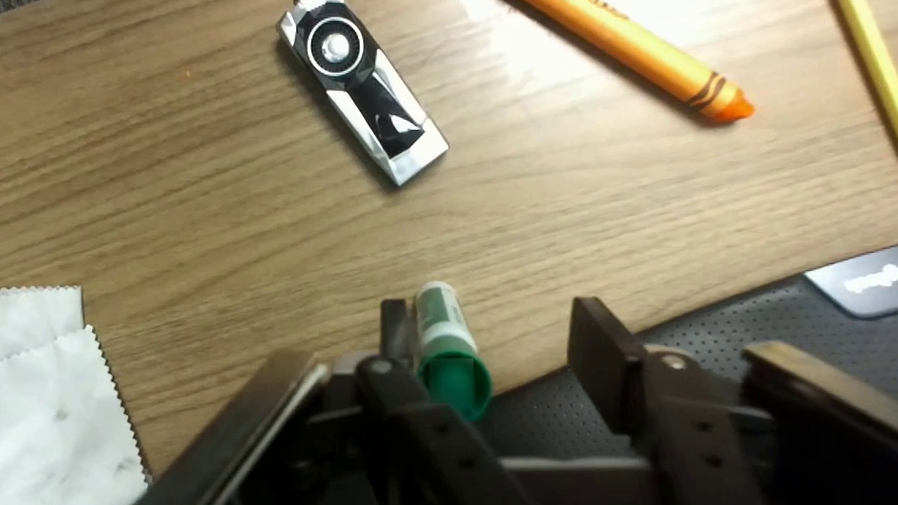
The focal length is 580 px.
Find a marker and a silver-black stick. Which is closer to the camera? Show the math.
Marker: at (443, 319), depth ≈ 18.8 cm
Silver-black stick: at (362, 87), depth ≈ 22.7 cm
Depths: 18.8 < 22.7
Closer: marker
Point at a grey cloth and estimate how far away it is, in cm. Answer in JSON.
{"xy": [9, 418], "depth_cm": 26.6}
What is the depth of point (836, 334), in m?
0.224
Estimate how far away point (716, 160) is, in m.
0.238
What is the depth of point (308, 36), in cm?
22.6
